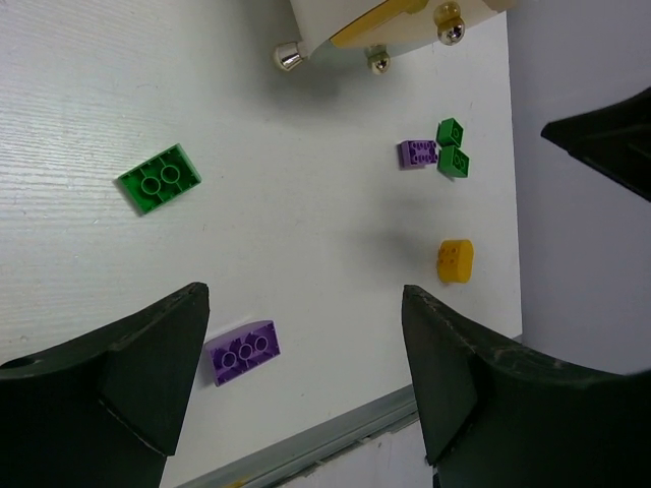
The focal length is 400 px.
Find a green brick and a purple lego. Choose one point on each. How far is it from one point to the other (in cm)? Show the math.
Green brick: pixel (168, 175), depth ≈ 29.3 cm
Purple lego: pixel (247, 346), depth ≈ 33.4 cm
Offset in the image plane ≈ 14.5 cm
Depth offset = 33.4 - 29.3 = 4.1 cm
Total distance = √(offset in the image plane² + depth offset²) = √(14.5² + 4.1²) = 15.1 cm
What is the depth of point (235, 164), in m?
0.352
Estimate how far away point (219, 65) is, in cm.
34.3
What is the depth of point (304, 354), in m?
0.399
